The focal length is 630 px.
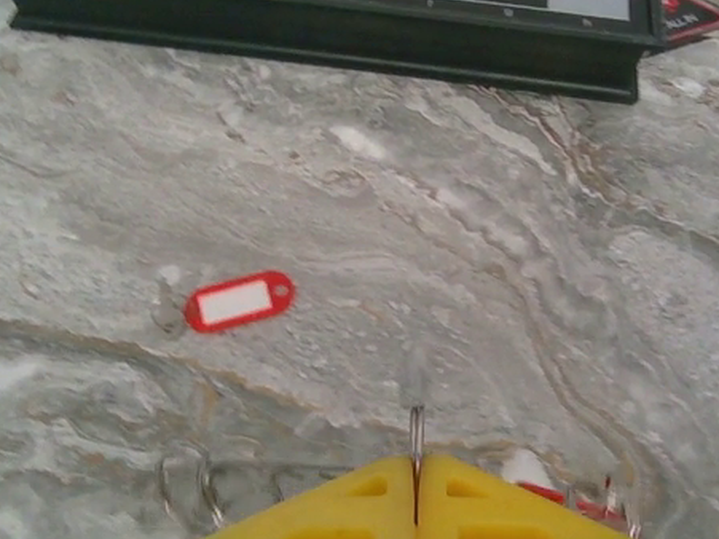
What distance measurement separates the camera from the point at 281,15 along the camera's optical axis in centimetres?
32.6

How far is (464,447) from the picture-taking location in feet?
0.836

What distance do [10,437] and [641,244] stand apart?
0.291m

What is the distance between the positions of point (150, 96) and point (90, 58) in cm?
4.7

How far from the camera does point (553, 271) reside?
28.8 centimetres

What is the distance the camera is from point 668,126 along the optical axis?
323mm

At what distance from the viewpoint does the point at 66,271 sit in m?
0.297

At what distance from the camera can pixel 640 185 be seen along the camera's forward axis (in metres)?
0.307

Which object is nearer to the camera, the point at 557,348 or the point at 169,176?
the point at 557,348

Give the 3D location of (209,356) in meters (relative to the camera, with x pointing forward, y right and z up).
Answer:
(0.276, -0.064, -0.038)

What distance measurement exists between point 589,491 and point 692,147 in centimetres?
18.9

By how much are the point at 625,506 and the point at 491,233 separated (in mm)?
132

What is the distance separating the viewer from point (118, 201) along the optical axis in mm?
313

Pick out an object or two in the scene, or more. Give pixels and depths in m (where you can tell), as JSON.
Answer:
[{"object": "worktop", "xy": [605, 228], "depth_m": 0.297}, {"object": "thin silvery strip", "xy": [413, 429]}]

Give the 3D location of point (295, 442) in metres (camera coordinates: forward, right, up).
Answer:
(0.259, -0.026, -0.071)

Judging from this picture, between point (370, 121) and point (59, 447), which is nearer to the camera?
point (59, 447)

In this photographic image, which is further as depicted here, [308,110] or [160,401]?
[308,110]

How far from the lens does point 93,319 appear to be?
286mm
